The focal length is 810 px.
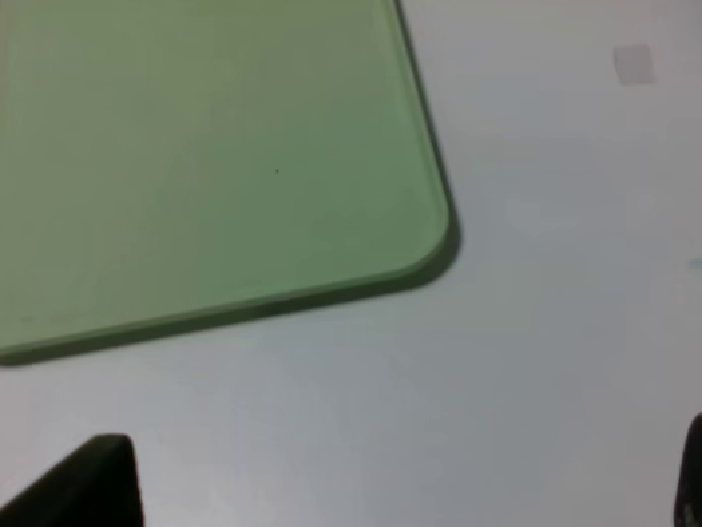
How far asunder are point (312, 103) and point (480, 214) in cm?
10.2

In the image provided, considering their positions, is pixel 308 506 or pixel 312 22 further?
pixel 312 22

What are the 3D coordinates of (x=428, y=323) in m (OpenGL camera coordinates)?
(0.033, -0.025, -0.341)

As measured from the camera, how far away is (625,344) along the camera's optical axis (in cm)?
32.7

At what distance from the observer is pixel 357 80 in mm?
404

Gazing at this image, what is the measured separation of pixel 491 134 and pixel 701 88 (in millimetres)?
101

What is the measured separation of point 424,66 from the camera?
409 mm

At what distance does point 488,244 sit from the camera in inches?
14.02

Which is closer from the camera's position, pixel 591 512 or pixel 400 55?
pixel 591 512

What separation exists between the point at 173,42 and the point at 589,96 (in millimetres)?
212

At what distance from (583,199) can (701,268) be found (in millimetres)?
57

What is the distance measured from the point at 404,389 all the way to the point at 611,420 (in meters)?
0.08

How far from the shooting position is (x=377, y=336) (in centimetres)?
34.0

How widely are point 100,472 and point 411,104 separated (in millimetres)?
320

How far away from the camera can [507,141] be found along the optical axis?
1.254 ft

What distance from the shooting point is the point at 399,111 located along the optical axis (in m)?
0.39

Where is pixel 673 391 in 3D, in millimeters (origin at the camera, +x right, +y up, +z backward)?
(126, -50, -316)

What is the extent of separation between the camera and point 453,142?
385mm

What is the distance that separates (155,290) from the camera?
0.36 m

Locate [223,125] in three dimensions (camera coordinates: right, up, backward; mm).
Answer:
(-62, 67, -398)
